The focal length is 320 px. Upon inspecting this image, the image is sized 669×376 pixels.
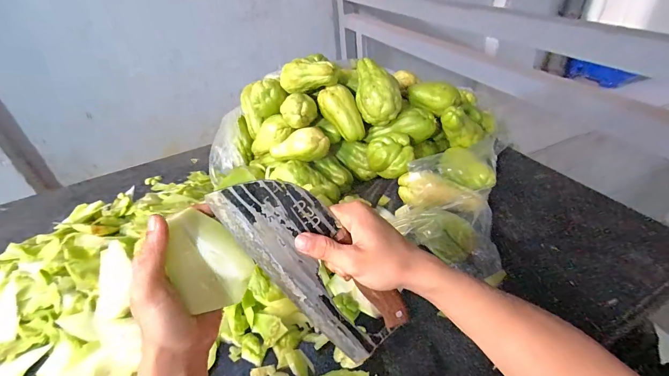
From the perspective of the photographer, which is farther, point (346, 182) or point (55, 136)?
point (55, 136)

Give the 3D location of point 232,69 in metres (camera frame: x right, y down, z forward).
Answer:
(-0.465, -0.544, 1.452)

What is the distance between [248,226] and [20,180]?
55.60 inches

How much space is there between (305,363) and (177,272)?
20.4 cm

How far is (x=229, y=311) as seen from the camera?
42.5 cm

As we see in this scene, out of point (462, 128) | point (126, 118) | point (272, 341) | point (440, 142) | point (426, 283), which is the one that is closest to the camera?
point (426, 283)

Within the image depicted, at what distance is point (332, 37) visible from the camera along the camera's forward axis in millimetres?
1479

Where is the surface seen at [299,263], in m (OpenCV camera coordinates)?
(-0.034, 0.073, 0.307)

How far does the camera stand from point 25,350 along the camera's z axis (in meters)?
0.411

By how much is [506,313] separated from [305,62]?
18.80 inches

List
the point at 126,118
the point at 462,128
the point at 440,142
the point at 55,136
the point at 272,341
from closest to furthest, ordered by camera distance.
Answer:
the point at 272,341 < the point at 462,128 < the point at 440,142 < the point at 55,136 < the point at 126,118

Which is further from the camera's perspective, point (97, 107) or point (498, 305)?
point (97, 107)

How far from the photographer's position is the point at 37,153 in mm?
1212

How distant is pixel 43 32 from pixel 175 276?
55.11 inches

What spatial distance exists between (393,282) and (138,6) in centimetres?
148.8

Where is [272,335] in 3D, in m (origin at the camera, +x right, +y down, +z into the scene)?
(-0.076, 0.180, 0.389)

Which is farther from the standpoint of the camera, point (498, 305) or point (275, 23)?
point (275, 23)

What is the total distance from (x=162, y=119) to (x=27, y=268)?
1.158 m

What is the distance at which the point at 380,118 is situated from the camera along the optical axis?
1.760ft

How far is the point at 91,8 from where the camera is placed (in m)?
1.182

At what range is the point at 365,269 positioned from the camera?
28.0 cm

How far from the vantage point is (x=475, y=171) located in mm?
479

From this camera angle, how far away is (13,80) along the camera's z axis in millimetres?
1106
